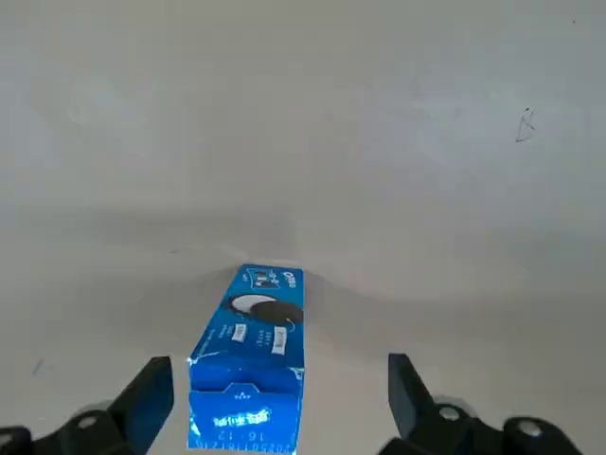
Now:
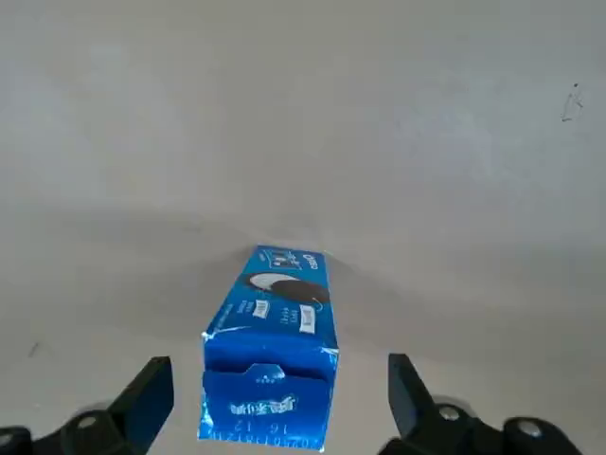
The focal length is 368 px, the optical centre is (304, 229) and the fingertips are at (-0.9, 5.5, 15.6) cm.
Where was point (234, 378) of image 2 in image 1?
[215, 396]
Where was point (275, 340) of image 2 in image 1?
[249, 362]
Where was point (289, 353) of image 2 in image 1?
[262, 373]
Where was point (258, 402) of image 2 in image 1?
[238, 415]
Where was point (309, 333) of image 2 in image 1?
[280, 354]
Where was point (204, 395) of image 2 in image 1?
[190, 412]
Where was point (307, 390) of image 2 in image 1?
[279, 403]
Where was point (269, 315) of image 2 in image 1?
[246, 338]
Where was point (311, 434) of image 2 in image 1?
[284, 441]
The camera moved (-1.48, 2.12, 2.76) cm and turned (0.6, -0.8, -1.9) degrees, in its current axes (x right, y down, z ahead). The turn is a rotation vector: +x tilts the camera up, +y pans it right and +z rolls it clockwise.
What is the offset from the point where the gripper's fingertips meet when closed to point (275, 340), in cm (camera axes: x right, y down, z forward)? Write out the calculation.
Match in image 1: (249, 362)
Lens distortion: small
Without the rotation = (249, 362) rotated by (-0.6, 0.8, 1.9) degrees = (250, 364)
Disparity in x = 250 - 275 = -25 px
Pixels from centre = 250 - 304 = -54 px
Depth = (focal length × move right - pixels from centre × move ahead) / disparity = (368 × (-1.48) - (-54) × 2.76) / (-25) = (-544.64 - (-149.04)) / (-25) = -395.6 / (-25) = 15.8 cm
Right of the camera = (x - centre x) × depth / focal length = (275 - 304) × 15.8 / 368 = -1.2 cm
Down from the camera = (y - centre y) × depth / focal length = (340 - 229) × 15.8 / 368 = 4.8 cm
Offset = (right, down, depth) - fingertips = (-1.2, 4.8, 15.8) - (-0.9, 5.5, 15.6) = (-0.3, -0.7, 0.2) cm
If I closed now, would that point be between the fingertips? yes
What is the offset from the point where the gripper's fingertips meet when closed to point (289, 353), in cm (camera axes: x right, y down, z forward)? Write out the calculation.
Match in image 1: (262, 373)
Lens distortion: small
Without the rotation = (262, 373) rotated by (-0.6, 0.8, 1.9) degrees = (262, 376)
Disparity in x = 262 - 289 = -27 px
Pixels from centre = 262 - 304 = -42 px
Depth = (focal length × move right - pixels from centre × move ahead) / disparity = (368 × (-1.48) - (-42) × 2.76) / (-27) = (-544.64 - (-115.92)) / (-27) = -428.72 / (-27) = 15.9 cm
Right of the camera = (x - centre x) × depth / focal length = (289 - 304) × 15.9 / 368 = -0.6 cm
Down from the camera = (y - centre y) × depth / focal length = (353 - 229) × 15.9 / 368 = 5.4 cm
Offset = (right, down, depth) - fingertips = (-0.6, 5.4, 15.9) - (-0.9, 5.5, 15.6) = (0.3, -0.1, 0.3) cm
If I closed now, would that point be between the fingertips? yes
